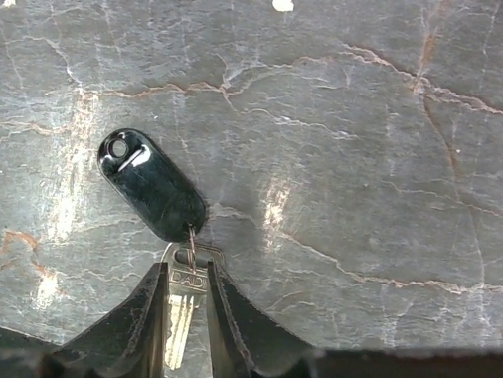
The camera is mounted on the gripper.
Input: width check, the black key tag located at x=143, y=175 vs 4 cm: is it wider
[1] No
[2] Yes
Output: 1
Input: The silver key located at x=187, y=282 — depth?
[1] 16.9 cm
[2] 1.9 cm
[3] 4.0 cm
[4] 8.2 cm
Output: 1
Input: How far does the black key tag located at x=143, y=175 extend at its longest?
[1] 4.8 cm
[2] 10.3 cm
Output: 1
